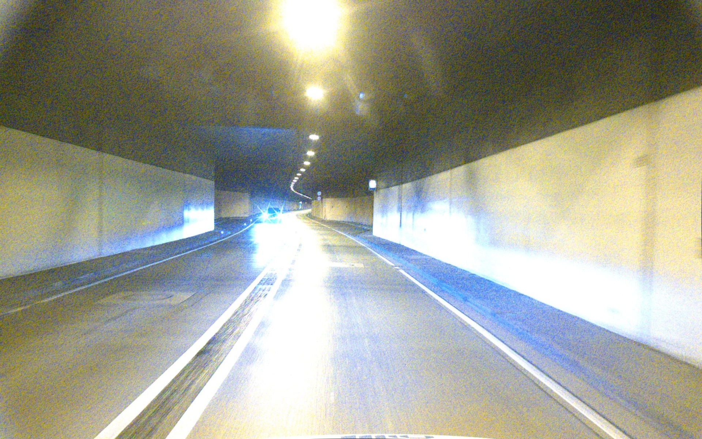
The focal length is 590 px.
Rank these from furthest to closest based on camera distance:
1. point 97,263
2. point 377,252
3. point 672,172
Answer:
point 377,252
point 97,263
point 672,172

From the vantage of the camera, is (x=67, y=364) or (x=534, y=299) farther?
(x=534, y=299)

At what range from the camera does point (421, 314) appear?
8961 mm

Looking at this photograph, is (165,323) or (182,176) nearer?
(165,323)

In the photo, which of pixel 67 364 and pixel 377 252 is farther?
pixel 377 252

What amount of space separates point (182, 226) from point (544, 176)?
18.8 metres

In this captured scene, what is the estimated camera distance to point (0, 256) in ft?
35.6

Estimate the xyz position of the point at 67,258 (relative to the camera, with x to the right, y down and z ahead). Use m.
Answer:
(-6.75, 0.94, 13.79)

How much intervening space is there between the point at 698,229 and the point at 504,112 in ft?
22.0

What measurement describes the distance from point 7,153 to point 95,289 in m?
3.02

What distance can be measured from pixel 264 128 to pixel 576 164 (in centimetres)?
2013

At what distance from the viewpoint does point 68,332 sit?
7.23 metres

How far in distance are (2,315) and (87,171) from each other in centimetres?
748

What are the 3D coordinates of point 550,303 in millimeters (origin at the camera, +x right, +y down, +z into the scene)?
(3041, 1304, 9294)

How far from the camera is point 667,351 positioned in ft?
20.2

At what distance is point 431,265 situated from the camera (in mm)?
15551

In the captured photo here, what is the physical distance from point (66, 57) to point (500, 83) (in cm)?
978

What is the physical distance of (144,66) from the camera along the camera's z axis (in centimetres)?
1730

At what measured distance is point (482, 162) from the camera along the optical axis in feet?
45.5

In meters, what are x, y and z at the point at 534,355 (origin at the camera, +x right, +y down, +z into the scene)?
(1.95, 1.46, 6.49)

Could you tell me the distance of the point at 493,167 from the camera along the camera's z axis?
42.5ft

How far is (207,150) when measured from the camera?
3182 cm

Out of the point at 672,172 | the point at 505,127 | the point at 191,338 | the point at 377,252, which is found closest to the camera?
the point at 672,172
